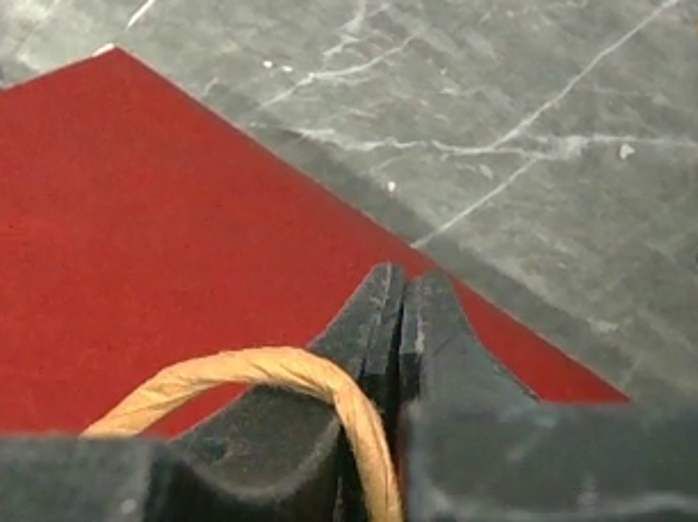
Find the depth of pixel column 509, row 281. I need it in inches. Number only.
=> 18.7
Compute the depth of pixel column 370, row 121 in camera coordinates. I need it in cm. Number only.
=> 48.3
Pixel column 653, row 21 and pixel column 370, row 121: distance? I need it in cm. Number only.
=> 19.3
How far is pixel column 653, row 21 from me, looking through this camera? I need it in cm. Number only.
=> 52.4
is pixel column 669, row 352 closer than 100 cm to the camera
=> yes
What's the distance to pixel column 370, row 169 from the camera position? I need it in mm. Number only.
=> 478
